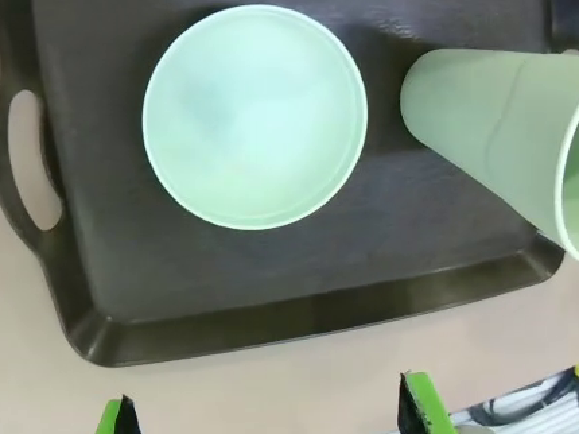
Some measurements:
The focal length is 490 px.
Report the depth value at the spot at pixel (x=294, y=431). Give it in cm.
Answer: 44.2 cm
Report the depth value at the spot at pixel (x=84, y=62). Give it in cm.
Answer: 26.2 cm
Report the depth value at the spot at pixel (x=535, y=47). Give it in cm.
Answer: 35.4 cm
